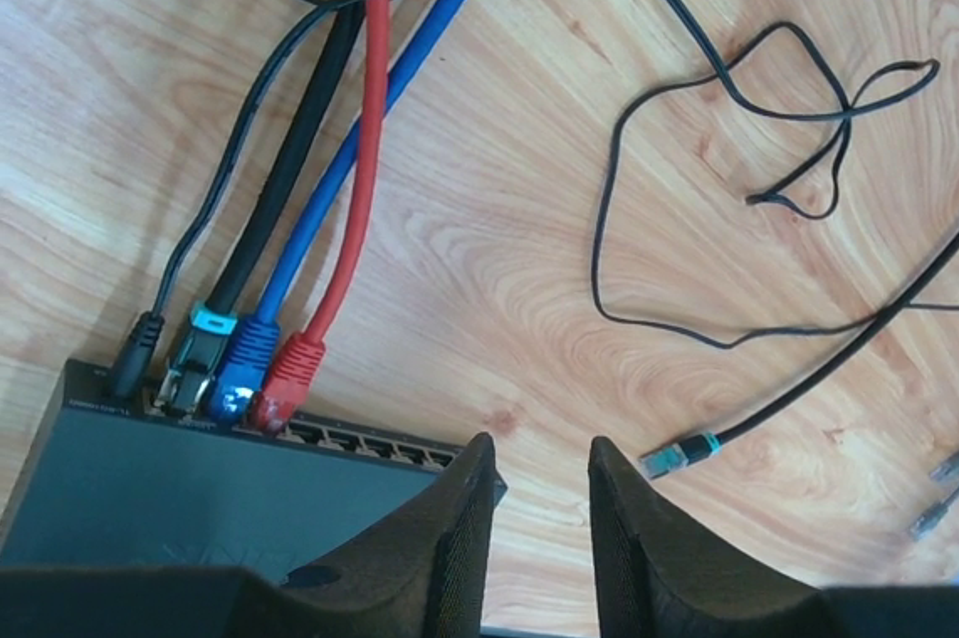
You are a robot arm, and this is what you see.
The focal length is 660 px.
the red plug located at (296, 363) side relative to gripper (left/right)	left
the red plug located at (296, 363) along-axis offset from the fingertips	51 millimeters
